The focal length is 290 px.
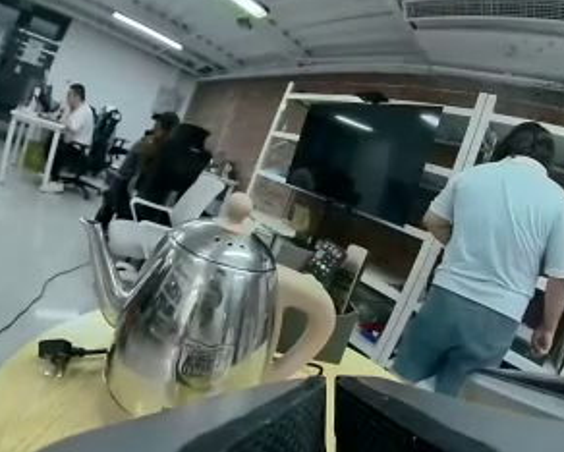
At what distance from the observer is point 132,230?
1.601 metres

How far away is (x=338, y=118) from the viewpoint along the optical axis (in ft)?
6.710

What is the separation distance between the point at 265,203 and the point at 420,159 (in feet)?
8.183

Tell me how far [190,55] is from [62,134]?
327.0 cm

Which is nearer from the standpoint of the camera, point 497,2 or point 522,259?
point 522,259

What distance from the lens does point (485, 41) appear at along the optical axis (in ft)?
5.377

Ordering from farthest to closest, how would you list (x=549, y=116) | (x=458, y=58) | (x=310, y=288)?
(x=458, y=58)
(x=549, y=116)
(x=310, y=288)

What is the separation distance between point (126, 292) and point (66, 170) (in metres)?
3.866

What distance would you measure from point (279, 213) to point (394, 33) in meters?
2.405

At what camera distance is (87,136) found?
10.305ft

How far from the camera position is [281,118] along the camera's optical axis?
297.6cm

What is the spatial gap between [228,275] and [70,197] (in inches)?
144.34

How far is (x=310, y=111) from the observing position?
2331mm

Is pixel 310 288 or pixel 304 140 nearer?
pixel 310 288

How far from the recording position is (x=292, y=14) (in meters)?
3.040

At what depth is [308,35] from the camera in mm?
3424

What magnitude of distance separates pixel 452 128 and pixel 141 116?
18.817ft

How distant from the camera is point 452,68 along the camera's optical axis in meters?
2.111

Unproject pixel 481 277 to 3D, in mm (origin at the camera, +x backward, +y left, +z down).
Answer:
(-847, -681, 177)

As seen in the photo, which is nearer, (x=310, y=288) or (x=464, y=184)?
(x=310, y=288)

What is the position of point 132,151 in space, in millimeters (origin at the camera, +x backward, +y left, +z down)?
(-2078, 1123, -551)

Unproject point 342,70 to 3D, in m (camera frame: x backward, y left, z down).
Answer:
(-3.203, -0.685, -1.875)

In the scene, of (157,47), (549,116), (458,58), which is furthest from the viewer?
(157,47)
